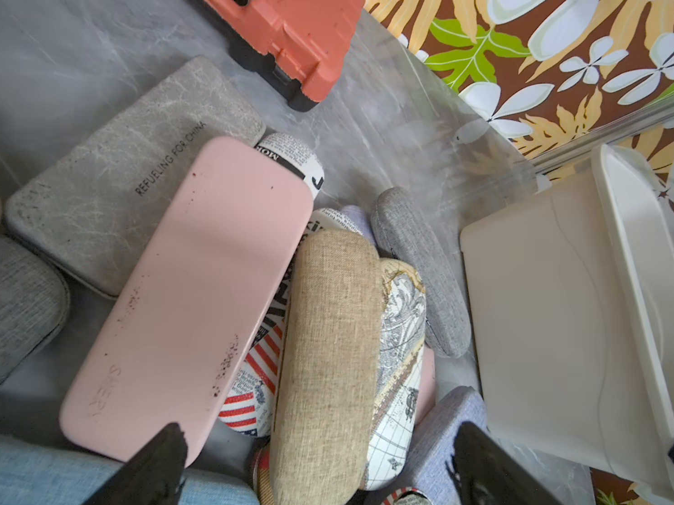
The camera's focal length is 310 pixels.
> In screen terms, is the pink case at (x=191, y=290) up or down from the tan woven case at (x=327, y=367)?
up
> what sideways direction should the pink case at (x=191, y=290) move in to be centred in the image horizontally?
right
> Which direction, right or left, would a robot push the tan woven case at (x=327, y=367) to get it to the pink case at (x=191, y=290)?
left
